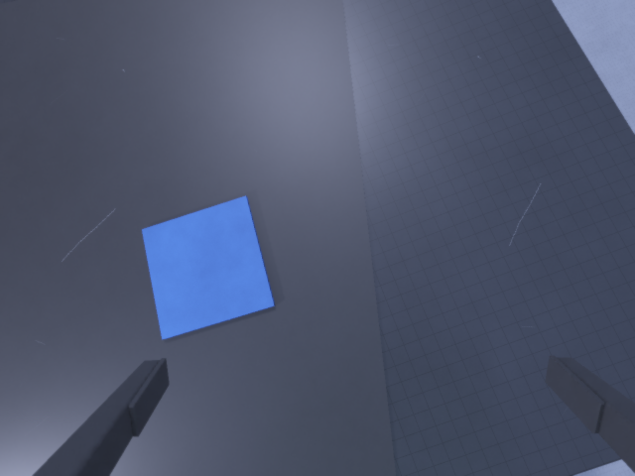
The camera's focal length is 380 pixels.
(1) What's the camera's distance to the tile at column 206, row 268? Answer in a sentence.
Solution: I'd say 35.0 centimetres.
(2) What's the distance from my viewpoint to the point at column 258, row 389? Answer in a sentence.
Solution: I'd say 32.8 centimetres.
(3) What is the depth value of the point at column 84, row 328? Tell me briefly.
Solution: Somewhere near 35.9 centimetres.
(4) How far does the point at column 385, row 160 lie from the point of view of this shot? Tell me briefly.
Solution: 35.5 centimetres or so.
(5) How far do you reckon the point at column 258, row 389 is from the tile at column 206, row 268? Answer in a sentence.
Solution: It's about 11.6 centimetres.
